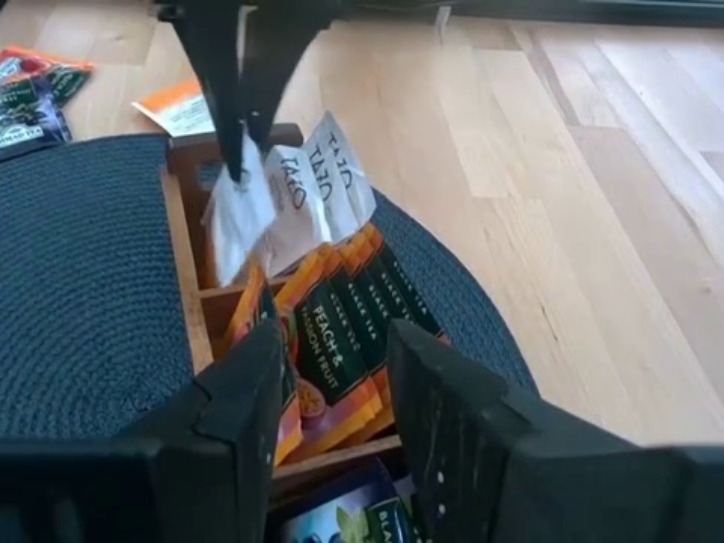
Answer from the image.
does the orange tea sachet at x=340, y=401 fall within 14cm of gripper tips
(yes/no) Answer: Yes.
How do I reposition the tool tip sideways and up or down so it's aimed at the wooden tray at x=192, y=150 in centimetres? Answer: left by 6.0; up by 2.7
gripper pushed 7cm where it points... still short of the wooden tray at x=192, y=150? (yes/no) Answer: Yes.
